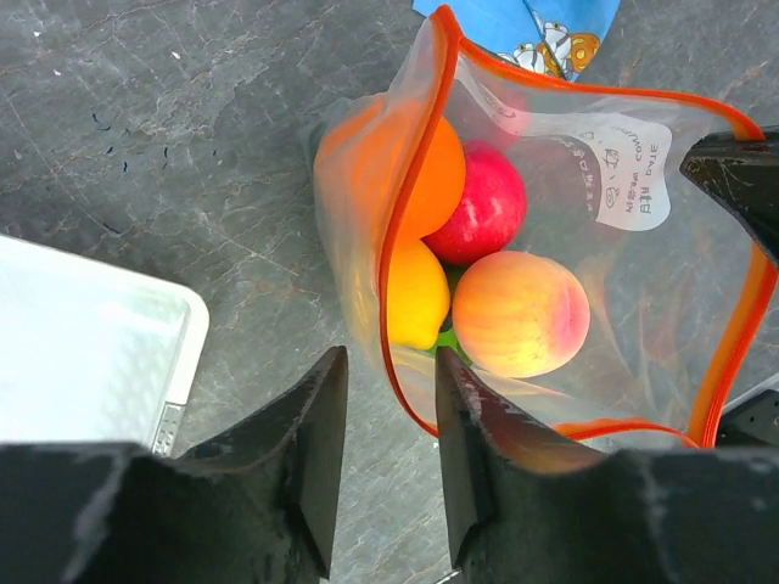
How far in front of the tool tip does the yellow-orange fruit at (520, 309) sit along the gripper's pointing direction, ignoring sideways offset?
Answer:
7.7 centimeters
